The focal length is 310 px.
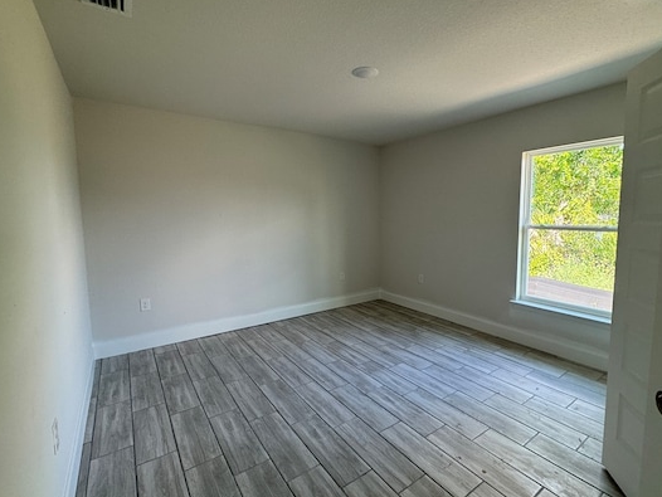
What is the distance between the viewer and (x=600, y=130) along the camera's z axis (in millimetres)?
2419

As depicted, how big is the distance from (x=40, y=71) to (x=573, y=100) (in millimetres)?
3756

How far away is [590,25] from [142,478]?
338cm

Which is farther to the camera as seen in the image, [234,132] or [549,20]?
[234,132]

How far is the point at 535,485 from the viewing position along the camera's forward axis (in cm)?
149

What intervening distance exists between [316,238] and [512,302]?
2.49 meters

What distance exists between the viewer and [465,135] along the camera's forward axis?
11.4 feet

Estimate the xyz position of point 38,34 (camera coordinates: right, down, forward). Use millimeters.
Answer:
(-1501, -1110, 1743)

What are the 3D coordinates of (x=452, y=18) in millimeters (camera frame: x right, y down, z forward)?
(644, -1208, 1577)

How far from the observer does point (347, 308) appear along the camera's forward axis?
14.7ft

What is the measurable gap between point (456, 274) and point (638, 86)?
8.67ft

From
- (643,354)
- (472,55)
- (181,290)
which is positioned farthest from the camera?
(181,290)

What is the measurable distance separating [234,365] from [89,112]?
2.58m

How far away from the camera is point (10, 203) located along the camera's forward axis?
1.18 meters

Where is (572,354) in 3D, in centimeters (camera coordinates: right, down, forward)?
(221, 96, 269)

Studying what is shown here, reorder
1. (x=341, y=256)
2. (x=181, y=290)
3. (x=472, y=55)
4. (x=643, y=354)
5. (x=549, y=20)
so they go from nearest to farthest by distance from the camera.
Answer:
(x=643, y=354) → (x=549, y=20) → (x=472, y=55) → (x=181, y=290) → (x=341, y=256)

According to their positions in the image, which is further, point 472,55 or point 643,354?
point 472,55

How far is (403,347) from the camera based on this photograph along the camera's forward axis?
3.12 metres

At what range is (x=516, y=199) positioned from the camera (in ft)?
10.0

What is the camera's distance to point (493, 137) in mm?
3190

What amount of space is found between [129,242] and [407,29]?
119 inches

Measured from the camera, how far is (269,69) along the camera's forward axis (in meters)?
2.24

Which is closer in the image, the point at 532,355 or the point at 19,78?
the point at 19,78
